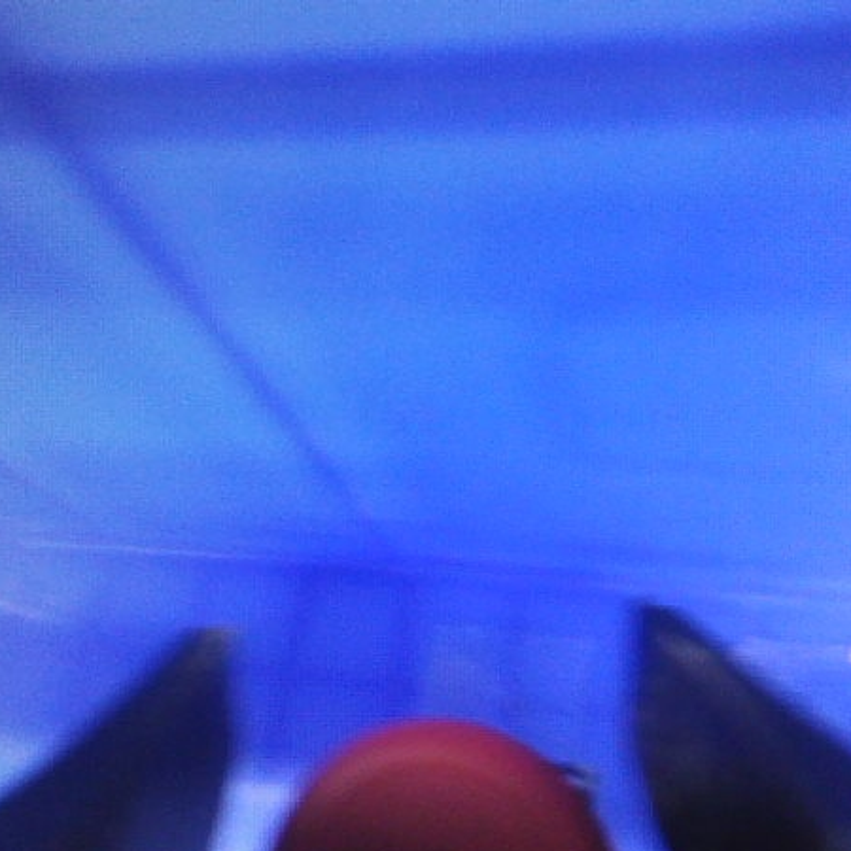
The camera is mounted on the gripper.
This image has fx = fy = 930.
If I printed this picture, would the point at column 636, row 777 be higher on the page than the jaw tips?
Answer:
no
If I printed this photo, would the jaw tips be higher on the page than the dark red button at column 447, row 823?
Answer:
yes
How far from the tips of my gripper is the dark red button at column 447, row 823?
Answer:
roughly 0.9 in
